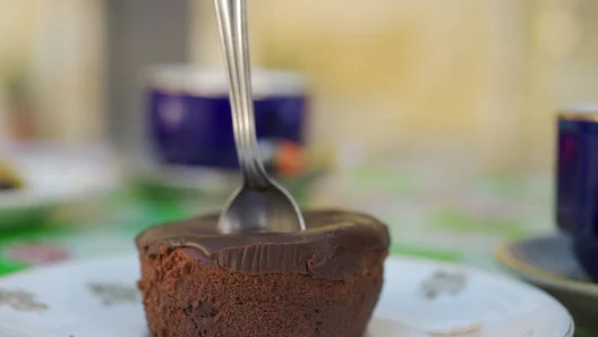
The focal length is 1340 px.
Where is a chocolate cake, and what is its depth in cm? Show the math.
Pixel: (263, 287)
Opposite edges: (143, 296), (381, 278)
Size in pixels = √((381 − 143)² + (296 − 278)²) = 239 px
Actual size ≈ 7.0 cm
Distance = focal length × actual size ÷ size in pixels = 1340 × 7.0 ÷ 239 = 39.2 cm
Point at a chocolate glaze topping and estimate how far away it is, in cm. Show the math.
Pixel: (279, 249)
Opposite edges: (136, 242), (387, 244)
Size in pixels = √((387 − 136)² + (244 − 242)²) = 251 px
Actual size ≈ 7.3 cm
Distance = focal length × actual size ÷ size in pixels = 1340 × 7.3 ÷ 251 = 39.0 cm
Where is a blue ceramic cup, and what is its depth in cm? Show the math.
Pixel: (210, 117)
Opposite edges: (144, 116), (307, 109)
Size in pixels = √((307 − 144)² + (116 − 109)²) = 163 px
Actual size ≈ 8.5 cm
Distance = focal length × actual size ÷ size in pixels = 1340 × 8.5 ÷ 163 = 69.9 cm
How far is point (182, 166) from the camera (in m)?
0.701
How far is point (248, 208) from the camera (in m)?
0.420
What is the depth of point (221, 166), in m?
0.690
